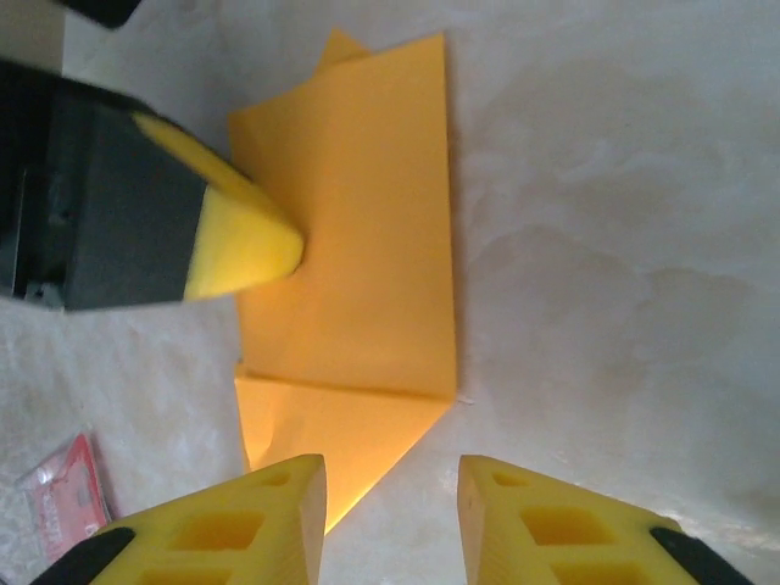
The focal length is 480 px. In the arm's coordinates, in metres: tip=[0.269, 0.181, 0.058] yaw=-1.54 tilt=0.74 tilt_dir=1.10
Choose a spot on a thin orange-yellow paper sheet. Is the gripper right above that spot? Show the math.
Thin orange-yellow paper sheet: at (345, 377)
Where the gripper would land: (504, 408)
Gap right in the image ≈ -0.056 m
Gap up in the image ≈ 0.000 m
Image right, in the arm's axes = (cos(yaw), sin(yaw)) = (cos(-1.54), sin(-1.54)) = (0.031, -1.000)
Image up, in the arm's axes = (-sin(yaw), cos(yaw)) = (1.000, 0.031)
Move = gap right × image right + gap up × image up = -0.056 × (0.031, -1.000) + 0.000 × (1.000, 0.031) = (-0.002, 0.056) m
Target = tip + move = (0.269, 0.181) + (-0.002, 0.056) = (0.267, 0.237) m
Length of the move = √((-0.002)² + 0.056²) = 0.056 m
Lined up (within 0.02 m)? 0.056 ≥ 0.02, so no
